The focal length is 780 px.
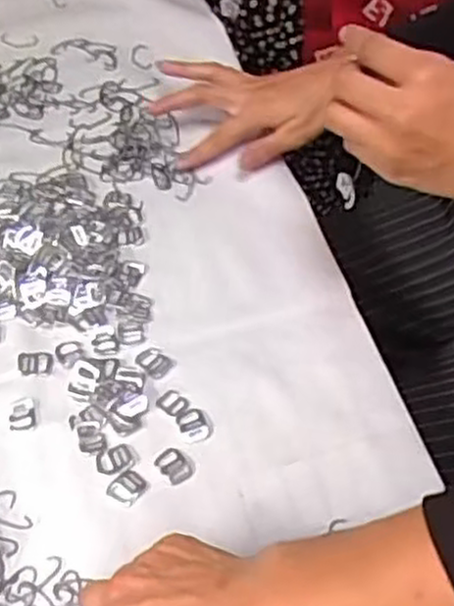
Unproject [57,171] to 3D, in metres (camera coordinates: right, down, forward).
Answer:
(-0.145, -0.111, 0.667)

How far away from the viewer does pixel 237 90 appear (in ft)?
2.178

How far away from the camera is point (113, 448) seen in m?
0.492

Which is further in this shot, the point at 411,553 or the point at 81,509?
the point at 81,509

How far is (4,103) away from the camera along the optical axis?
73.1 centimetres

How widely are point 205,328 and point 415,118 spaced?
216mm

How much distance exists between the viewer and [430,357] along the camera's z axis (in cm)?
72.2

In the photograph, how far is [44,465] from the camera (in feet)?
1.585

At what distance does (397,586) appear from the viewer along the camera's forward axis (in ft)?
0.971

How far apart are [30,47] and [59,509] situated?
514 millimetres

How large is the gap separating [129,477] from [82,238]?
197mm

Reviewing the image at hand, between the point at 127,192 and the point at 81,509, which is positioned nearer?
the point at 81,509

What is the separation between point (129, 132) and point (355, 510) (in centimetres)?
39.3

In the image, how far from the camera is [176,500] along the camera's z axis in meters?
0.466

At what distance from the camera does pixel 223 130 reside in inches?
25.96

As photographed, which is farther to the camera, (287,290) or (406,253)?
(406,253)

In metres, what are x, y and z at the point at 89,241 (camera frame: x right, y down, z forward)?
(-0.104, -0.046, 0.588)

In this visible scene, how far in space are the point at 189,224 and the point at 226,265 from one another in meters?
0.051

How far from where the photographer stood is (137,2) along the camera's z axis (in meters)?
0.826

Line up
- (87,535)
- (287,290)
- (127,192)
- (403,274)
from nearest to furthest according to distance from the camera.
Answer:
(87,535) → (287,290) → (127,192) → (403,274)

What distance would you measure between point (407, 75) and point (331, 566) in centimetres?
25.2

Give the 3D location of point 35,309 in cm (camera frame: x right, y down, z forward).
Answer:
(-13.9, 0.5, 55.9)

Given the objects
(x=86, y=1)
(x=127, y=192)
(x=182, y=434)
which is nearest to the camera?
(x=182, y=434)
